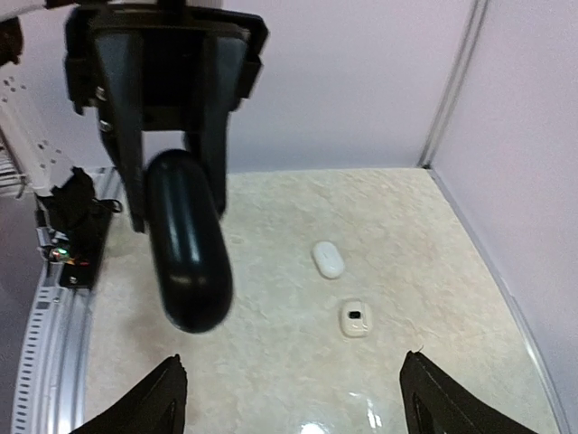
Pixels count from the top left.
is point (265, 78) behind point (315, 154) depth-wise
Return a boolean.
False

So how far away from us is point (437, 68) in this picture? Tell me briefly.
Approximately 57.5 centimetres.

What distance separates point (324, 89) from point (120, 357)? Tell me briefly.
59.1 centimetres or so.

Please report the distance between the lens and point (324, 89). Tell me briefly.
Looks like 58.4 centimetres.

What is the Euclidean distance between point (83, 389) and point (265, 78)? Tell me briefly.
Estimated: 59.8 centimetres.

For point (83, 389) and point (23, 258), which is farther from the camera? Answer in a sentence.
Point (23, 258) is deeper.

